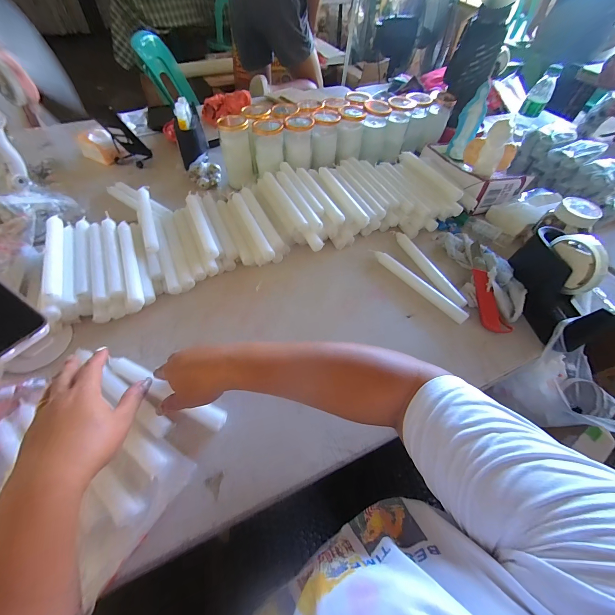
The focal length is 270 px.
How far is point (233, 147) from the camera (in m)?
0.597
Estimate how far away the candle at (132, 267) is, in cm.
46.9
